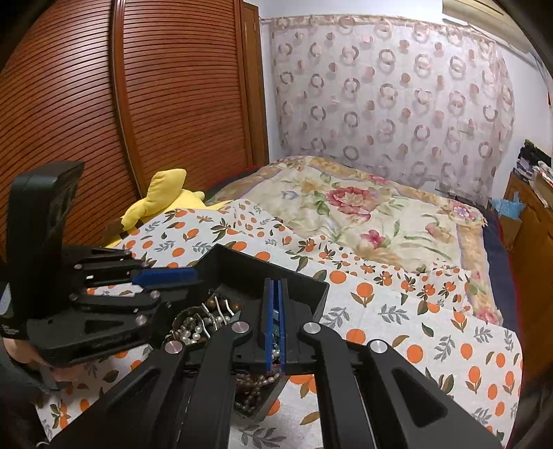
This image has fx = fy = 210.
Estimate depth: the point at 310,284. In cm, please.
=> That's 18.2cm.
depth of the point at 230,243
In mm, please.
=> 319mm or so.
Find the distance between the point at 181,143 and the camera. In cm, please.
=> The depth is 83.6cm.
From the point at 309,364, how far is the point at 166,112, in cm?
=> It comes to 97.5cm.
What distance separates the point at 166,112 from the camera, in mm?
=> 709mm, roughly.
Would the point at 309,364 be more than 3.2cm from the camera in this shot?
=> Yes.
